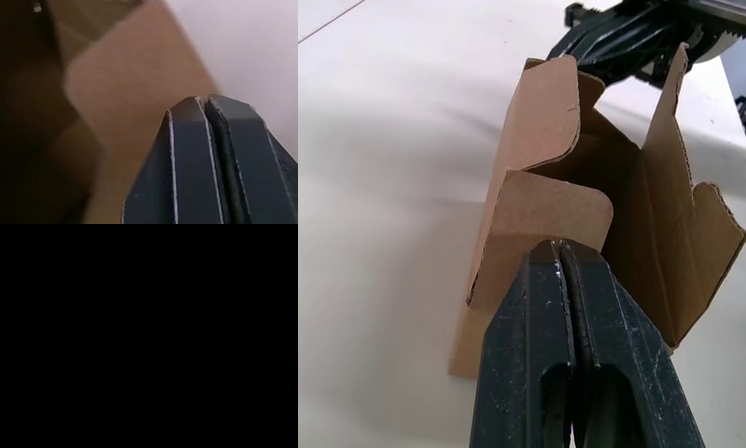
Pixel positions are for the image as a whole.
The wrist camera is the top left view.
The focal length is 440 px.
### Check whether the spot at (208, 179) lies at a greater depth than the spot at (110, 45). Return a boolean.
false

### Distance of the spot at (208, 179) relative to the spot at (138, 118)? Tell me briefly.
0.034 m

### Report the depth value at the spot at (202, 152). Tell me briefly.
The camera is 0.070 m from the spot at (202, 152).

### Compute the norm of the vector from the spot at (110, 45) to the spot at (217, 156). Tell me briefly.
Approximately 0.039 m.

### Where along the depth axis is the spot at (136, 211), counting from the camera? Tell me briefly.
Somewhere near 0.065 m.

